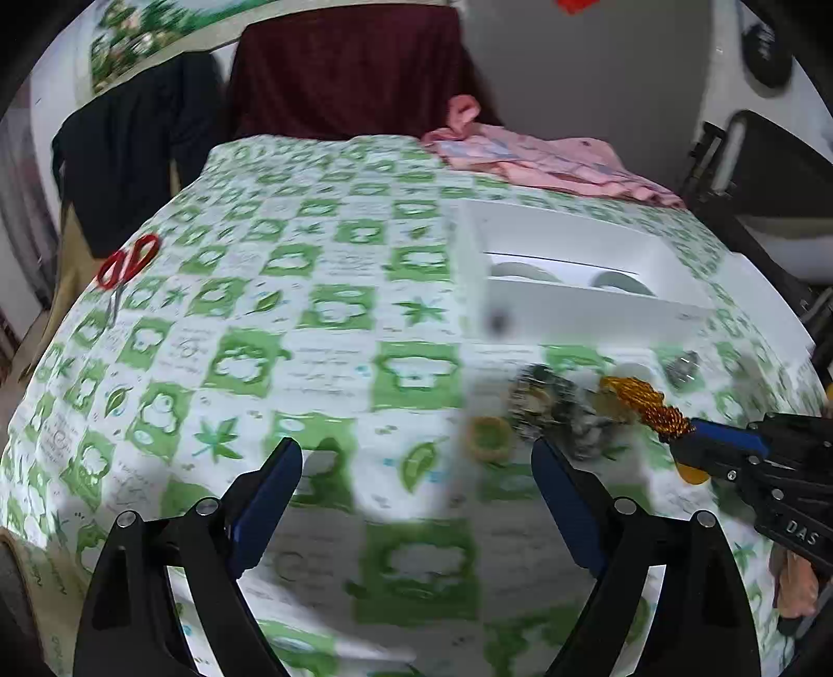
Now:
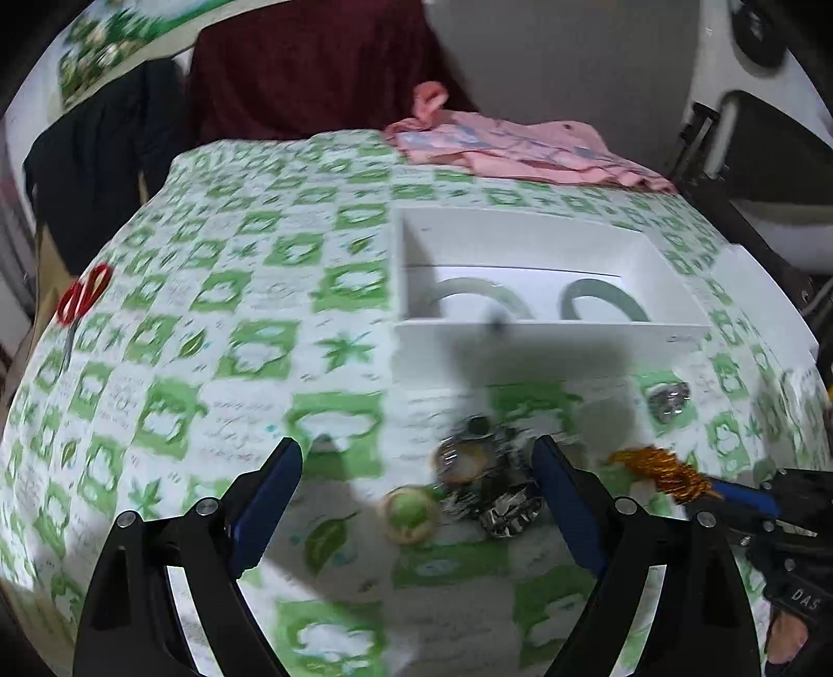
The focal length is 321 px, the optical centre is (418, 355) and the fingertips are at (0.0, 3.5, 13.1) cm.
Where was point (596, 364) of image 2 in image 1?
[622, 336]
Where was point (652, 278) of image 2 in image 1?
[664, 272]
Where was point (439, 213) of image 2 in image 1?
[495, 207]
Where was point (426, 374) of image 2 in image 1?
[493, 332]
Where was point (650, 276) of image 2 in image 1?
[662, 271]
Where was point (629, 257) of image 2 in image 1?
[646, 255]
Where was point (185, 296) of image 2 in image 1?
[253, 262]
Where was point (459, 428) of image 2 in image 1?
[524, 373]
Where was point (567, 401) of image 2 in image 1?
[603, 361]
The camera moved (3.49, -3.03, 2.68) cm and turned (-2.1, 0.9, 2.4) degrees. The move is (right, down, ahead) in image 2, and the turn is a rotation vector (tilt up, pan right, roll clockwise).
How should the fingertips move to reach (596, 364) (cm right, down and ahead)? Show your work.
Same point in image 1: (622, 336)
Lens distortion: too large to triangulate
Depth ≈ 14.7 cm
Right of the camera ≈ 9.1 cm
Down from the camera ≈ 0.5 cm
From the fingertips = (right, down, depth) − fingertips = (9.1, 0.5, 14.7) − (0.0, 3.5, 13.1) = (9.1, -3.0, 1.6) cm
Between the fingers? no
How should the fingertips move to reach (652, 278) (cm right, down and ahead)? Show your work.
Same point in image 1: (664, 272)
Lens distortion: too large to triangulate
Depth ≈ 18.1 cm
Right of the camera ≈ 16.8 cm
Down from the camera ≈ -5.5 cm
From the fingertips = (right, down, depth) − fingertips = (16.8, -5.5, 18.1) − (0.0, 3.5, 13.1) = (16.8, -9.0, 5.0) cm
Between the fingers? no
